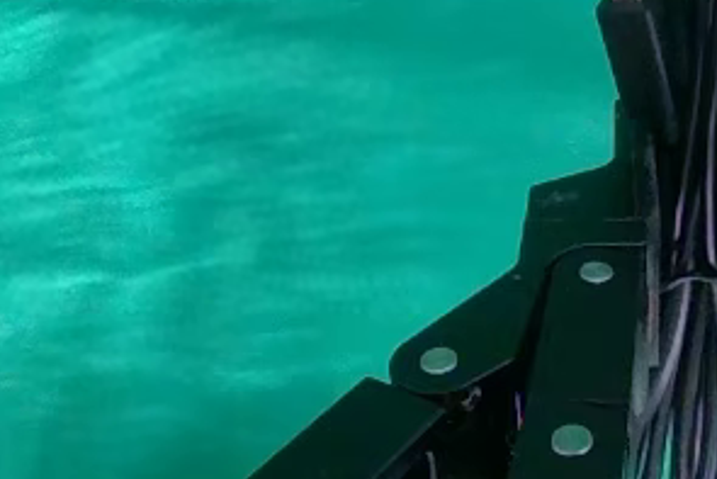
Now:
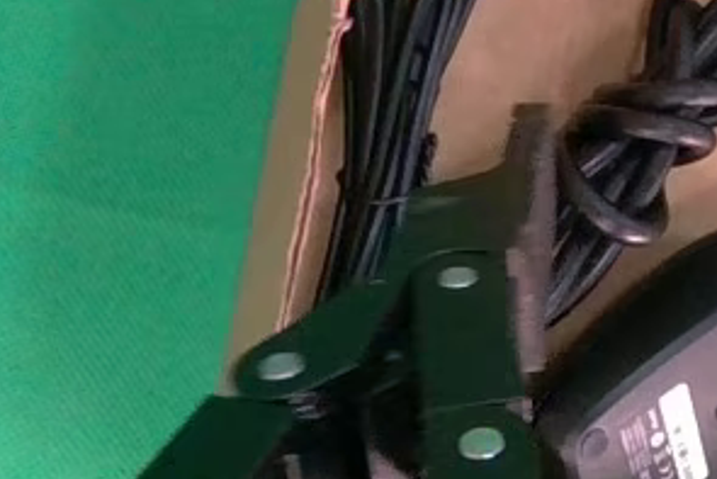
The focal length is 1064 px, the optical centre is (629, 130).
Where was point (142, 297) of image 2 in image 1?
out of view
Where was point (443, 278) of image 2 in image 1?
on the gripper
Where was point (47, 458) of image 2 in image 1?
out of view
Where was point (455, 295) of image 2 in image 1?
on the gripper
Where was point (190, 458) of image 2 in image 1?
on the gripper
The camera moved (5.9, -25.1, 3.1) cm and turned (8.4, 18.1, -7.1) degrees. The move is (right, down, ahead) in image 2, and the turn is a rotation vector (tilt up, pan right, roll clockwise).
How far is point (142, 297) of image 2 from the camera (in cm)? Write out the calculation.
In image 1: out of view, so can't triangulate
Depth ≈ 22.3 cm
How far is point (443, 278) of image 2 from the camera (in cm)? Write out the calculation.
In image 1: it moves with the camera, so can't triangulate
Depth ≈ 11.9 cm
